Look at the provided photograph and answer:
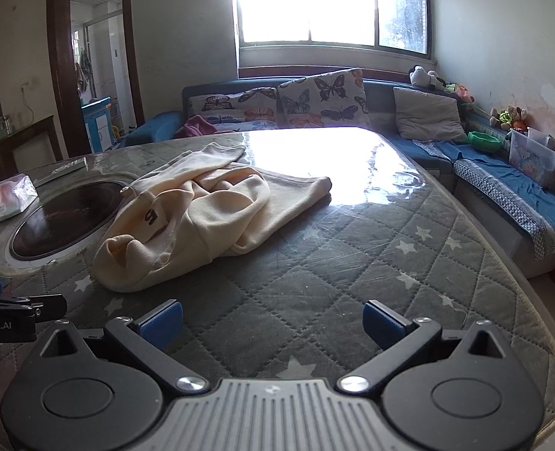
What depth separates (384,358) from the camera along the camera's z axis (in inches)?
2.56

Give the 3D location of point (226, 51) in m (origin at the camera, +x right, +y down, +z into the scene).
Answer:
(-0.366, -1.288, 1.750)

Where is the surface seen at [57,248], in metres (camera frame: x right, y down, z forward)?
(-0.295, 0.028, 0.289)

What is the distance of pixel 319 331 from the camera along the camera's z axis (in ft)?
0.635

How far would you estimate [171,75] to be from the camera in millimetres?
1794

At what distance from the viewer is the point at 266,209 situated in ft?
1.066

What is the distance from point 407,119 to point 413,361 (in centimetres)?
216.4

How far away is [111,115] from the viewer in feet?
10.648

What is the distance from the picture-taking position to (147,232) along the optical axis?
26.4cm

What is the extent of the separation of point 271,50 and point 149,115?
1291 millimetres

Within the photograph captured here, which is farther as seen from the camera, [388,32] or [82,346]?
[388,32]

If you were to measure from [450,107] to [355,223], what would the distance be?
2.149 m

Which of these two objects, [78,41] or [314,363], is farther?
[78,41]

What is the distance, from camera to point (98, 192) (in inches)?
16.57

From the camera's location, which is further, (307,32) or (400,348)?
(307,32)

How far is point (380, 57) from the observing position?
7.647ft

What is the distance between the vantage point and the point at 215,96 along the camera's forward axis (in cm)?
174.6

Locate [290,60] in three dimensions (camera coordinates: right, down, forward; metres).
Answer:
(0.126, -1.578, 2.336)

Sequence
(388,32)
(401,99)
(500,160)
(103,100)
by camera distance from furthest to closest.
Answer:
(103,100) > (388,32) > (401,99) > (500,160)

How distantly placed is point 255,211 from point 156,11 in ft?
7.126

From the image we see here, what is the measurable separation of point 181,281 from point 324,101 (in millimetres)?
1818

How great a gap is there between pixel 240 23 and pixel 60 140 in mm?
2039

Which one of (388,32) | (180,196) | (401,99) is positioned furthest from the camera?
(388,32)
